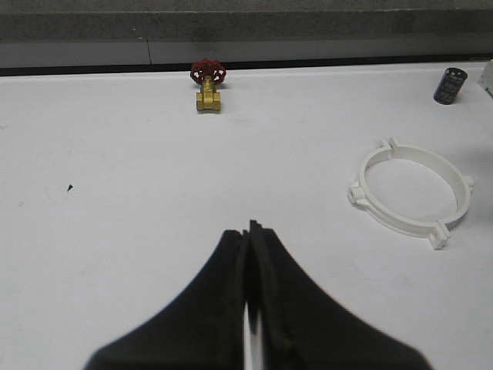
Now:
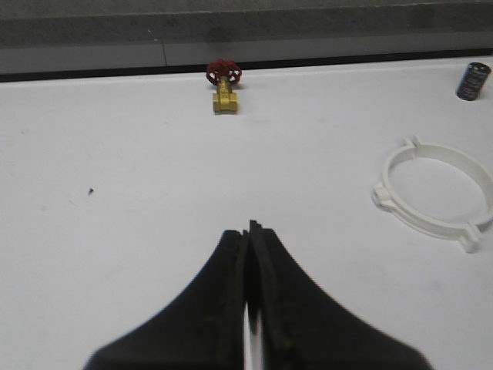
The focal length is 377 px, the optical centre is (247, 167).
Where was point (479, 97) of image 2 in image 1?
[455, 101]
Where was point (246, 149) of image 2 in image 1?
[227, 147]
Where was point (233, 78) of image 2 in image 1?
[217, 77]
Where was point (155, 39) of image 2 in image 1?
[140, 37]
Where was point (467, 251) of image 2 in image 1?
[435, 248]
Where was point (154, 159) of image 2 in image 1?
[136, 156]
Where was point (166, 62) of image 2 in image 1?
[150, 61]
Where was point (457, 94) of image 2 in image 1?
[435, 98]
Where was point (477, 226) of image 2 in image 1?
[446, 224]
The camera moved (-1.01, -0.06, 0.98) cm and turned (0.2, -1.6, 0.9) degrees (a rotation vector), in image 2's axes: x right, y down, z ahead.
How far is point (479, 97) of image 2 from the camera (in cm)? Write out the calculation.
Match in image 1: (455, 101)
Lens distortion: small
With the camera's turn undone = (455, 101) rotated by (-0.2, 1.6, -0.9) degrees = (468, 98)
Shift in x = 468 - 479 = -11 px
Pixels from centre = 468 - 247 = 221 px
Depth = (focal length * move right - pixels from centre * move ahead) / shift = (377 * (-1.01) - 221 * 0.98) / (-11) = (-380.77 - 216.58) / (-11) = -597.35 / (-11) = 54.3 cm
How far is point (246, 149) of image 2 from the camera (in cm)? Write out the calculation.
Match in image 1: (227, 147)
Lens distortion: small
With the camera's turn undone = (227, 147) rotated by (-0.2, 1.6, -0.9) degrees = (237, 149)
Shift in x = 237 - 246 = -9 px, too small to triangulate
Estimated depth: about 48.2 cm
